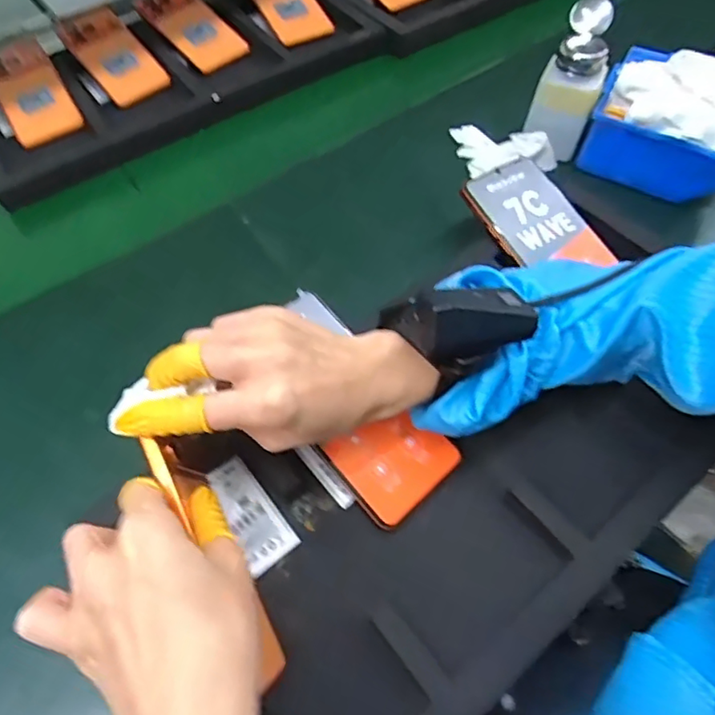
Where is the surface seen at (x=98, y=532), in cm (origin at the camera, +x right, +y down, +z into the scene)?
(-12.9, 8.6, 27.5)

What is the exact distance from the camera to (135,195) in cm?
55.2

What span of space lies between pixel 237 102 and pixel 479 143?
268 mm

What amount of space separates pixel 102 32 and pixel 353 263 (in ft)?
1.540

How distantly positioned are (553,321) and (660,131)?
10.10 inches

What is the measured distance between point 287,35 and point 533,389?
21.93 inches

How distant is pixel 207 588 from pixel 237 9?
2.281ft

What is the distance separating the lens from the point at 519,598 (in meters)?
0.347

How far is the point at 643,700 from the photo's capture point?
0.266 metres

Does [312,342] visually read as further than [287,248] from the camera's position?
No

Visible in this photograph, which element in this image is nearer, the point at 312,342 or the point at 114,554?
the point at 114,554

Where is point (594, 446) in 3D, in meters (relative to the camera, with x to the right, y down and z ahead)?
(0.157, 0.058, 0.402)

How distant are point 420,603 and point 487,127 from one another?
450 mm

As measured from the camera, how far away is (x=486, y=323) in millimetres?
305

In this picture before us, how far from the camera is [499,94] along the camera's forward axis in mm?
601

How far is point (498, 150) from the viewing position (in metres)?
0.549

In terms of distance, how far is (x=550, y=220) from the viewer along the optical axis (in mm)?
470

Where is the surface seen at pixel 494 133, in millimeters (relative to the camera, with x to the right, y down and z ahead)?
(138, -228, 567)

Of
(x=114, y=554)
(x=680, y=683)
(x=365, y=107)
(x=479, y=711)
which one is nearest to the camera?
(x=114, y=554)

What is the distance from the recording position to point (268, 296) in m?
0.474

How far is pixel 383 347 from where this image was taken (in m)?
0.335

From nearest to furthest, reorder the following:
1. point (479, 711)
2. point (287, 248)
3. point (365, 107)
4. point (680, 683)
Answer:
point (680, 683) → point (479, 711) → point (287, 248) → point (365, 107)
